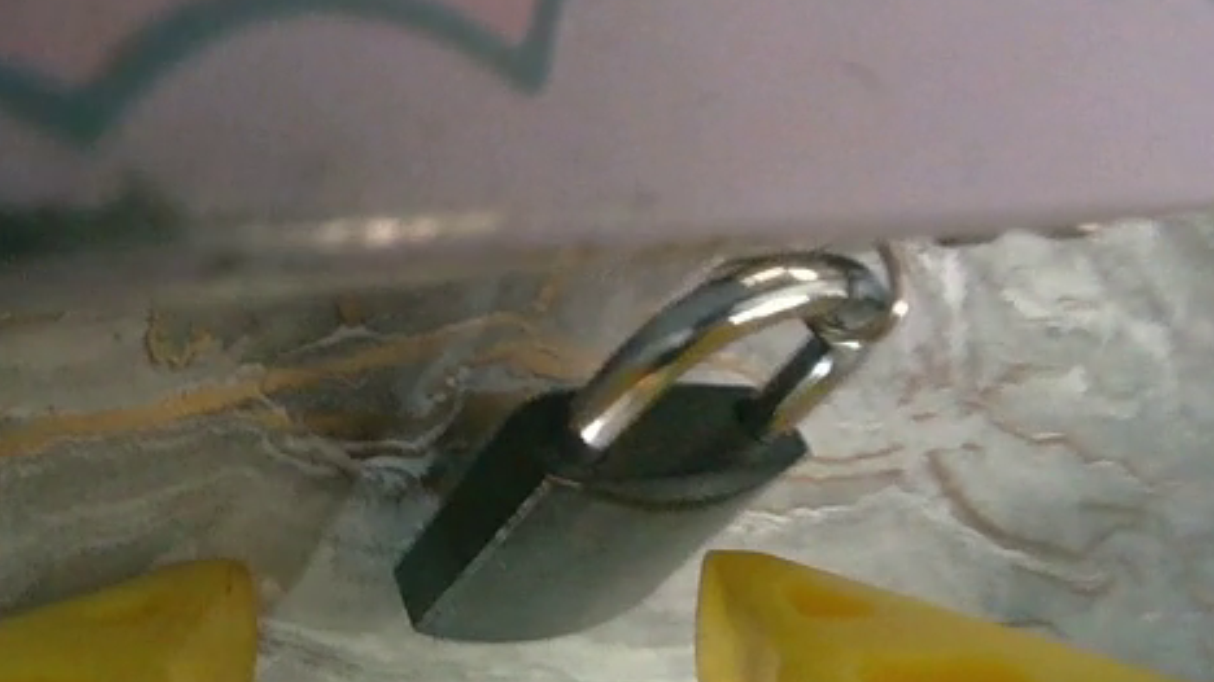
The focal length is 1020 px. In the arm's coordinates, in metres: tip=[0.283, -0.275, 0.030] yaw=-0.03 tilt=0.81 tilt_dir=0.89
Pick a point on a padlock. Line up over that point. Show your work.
Padlock: pixel (608, 481)
Where the gripper would land: (470, 612)
Error right in the picture ≈ 0.003 m
Error up in the picture ≈ 0.012 m
Picture right, in the arm's axes = (cos(yaw), sin(yaw)) = (cos(-0.03), sin(-0.03)) = (1.000, -0.030)
Picture up, in the arm's axes = (-sin(yaw), cos(yaw)) = (0.030, 1.000)
Move = error right * picture right + error up * picture up = 0.003 * (1.000, -0.030) + 0.012 * (0.030, 1.000) = (0.003, 0.012) m
Goal = tip + move = (0.283, -0.275) + (0.003, 0.012) = (0.286, -0.263) m
Length of the move = sqrt(0.003^2 + 0.012^2) = 0.012 m
Lined up before the move (within 0.02 m)? 0.012 < 0.02, so yes
